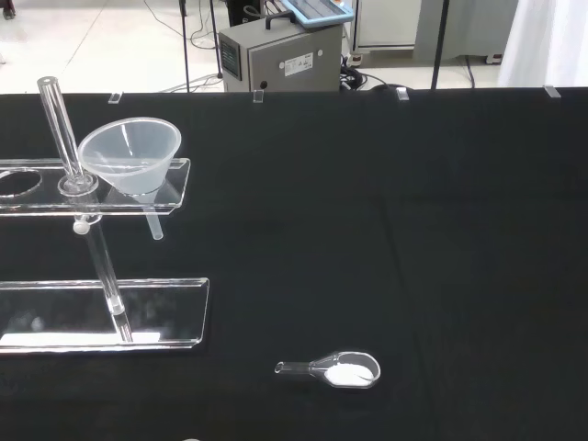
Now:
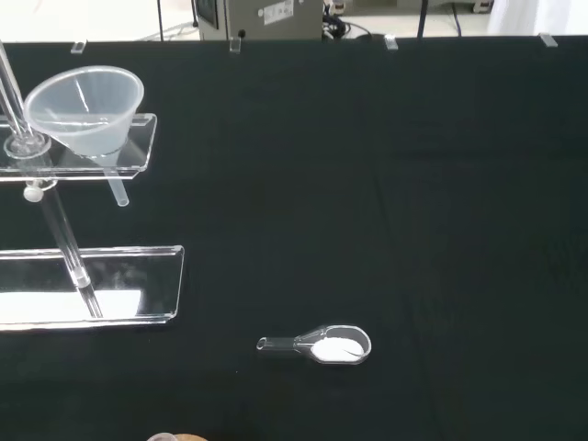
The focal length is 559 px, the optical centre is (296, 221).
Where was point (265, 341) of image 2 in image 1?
[282, 365]
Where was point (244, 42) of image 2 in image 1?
[266, 94]
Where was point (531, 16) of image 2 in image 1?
[541, 67]
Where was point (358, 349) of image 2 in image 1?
[368, 374]
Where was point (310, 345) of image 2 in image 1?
[324, 370]
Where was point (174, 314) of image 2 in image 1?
[199, 340]
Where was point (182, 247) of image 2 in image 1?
[207, 279]
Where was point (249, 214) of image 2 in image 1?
[269, 250]
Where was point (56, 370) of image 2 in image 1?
[92, 389]
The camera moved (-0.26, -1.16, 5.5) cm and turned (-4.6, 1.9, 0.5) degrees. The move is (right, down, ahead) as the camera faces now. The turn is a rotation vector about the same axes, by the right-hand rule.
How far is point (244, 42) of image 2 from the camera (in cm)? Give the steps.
Same point in image 1: (266, 94)
Lens distortion: small
Without the rotation = (266, 94) rotated by (4.6, -1.9, -0.5) degrees = (245, 46)
Shift in y = 46 - 42 = 4 px, too small to triangulate
Estimated depth ≈ 97.5 cm
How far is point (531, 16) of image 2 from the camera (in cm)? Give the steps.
Same point in image 1: (541, 67)
Lens distortion: small
Without the rotation = (541, 67) rotated by (4.6, -1.9, -0.5) degrees = (524, 18)
Shift in x = 524 - 531 = -7 px, too small to triangulate
Estimated depth ≈ 144.7 cm
